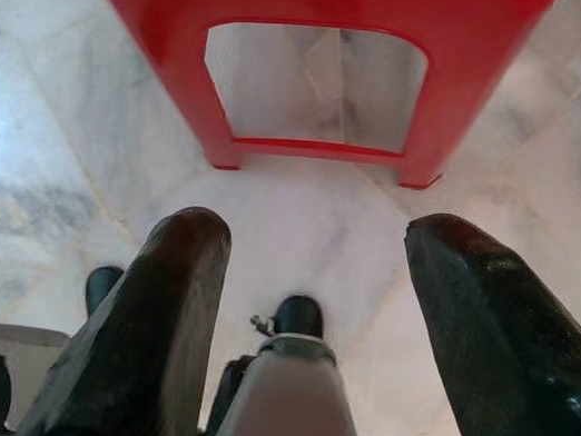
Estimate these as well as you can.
The spot at x=523, y=300 sits 6.4 centimetres from the camera.
In this image, the depth of the spot at x=567, y=161 is roughly 63.4 centimetres.
The depth at the spot at x=151, y=160 is 67.9 centimetres.
The spot at x=257, y=167 is at a depth of 66.6 centimetres.
The spot at x=257, y=167 and the spot at x=368, y=305 are 25.8 centimetres apart.
The spot at x=368, y=305 has a depth from the camera of 64.2 centimetres.
Measured from the camera, the spot at x=515, y=103 is 64.4 centimetres away.
The image puts the spot at x=265, y=283 at a depth of 65.8 centimetres.
